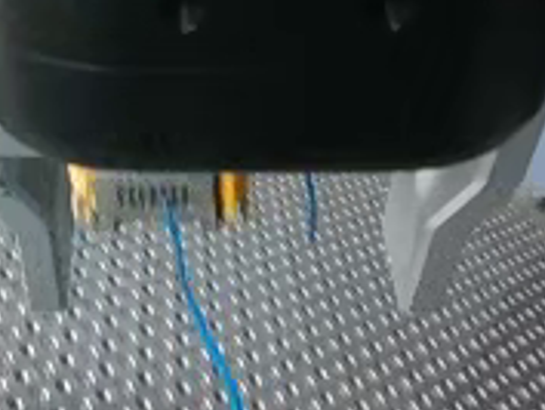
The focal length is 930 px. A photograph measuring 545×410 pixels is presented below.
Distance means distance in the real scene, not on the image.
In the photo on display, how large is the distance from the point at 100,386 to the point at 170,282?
0.114 meters

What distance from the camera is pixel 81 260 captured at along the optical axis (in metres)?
0.529

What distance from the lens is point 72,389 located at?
432 millimetres

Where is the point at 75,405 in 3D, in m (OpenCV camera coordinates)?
(-0.091, 0.093, 0.426)

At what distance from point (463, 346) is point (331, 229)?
0.129 m

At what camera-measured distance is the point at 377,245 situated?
0.676 m

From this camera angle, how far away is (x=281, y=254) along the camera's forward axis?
62.0 centimetres

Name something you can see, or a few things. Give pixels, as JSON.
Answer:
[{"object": "connector", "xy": [152, 195]}, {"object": "blue cable", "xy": [223, 371]}]

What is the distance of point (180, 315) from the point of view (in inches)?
20.32

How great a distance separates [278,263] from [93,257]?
0.129 m

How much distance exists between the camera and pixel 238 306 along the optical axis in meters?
0.545

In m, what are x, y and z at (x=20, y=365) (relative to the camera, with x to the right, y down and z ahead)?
(-0.120, 0.077, 0.434)

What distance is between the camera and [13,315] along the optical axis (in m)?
0.463

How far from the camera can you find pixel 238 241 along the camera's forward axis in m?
0.613

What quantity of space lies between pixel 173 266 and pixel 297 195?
0.169 m
